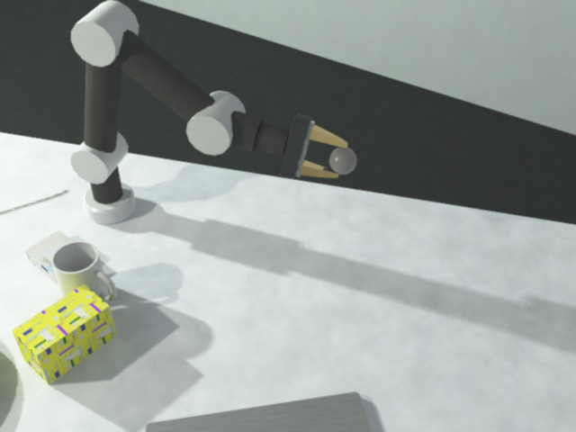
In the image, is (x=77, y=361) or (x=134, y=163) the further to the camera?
(x=134, y=163)

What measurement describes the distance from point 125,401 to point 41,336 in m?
0.15

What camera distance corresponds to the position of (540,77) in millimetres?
2792

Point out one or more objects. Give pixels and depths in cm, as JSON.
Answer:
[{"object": "box", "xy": [65, 333], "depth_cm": 89.5}, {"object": "mug", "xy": [78, 261], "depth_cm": 103.5}]

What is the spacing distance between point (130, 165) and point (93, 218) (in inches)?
7.28

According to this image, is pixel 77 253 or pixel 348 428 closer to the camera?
pixel 348 428

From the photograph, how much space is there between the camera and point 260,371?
943mm

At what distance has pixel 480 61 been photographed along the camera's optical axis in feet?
9.50

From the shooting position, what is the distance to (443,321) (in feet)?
3.37

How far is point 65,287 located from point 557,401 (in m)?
0.77

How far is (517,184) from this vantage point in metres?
2.57

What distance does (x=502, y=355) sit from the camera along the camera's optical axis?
0.98m

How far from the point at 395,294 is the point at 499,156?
184.4 cm

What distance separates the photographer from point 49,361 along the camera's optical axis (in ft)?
2.92

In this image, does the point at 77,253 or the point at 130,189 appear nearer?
the point at 77,253

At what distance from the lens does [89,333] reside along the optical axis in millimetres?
929

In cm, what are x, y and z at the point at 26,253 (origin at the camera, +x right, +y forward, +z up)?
(-45.4, 108.2, -6.5)

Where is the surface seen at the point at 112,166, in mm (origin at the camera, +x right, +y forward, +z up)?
(-310, 1104, 88)
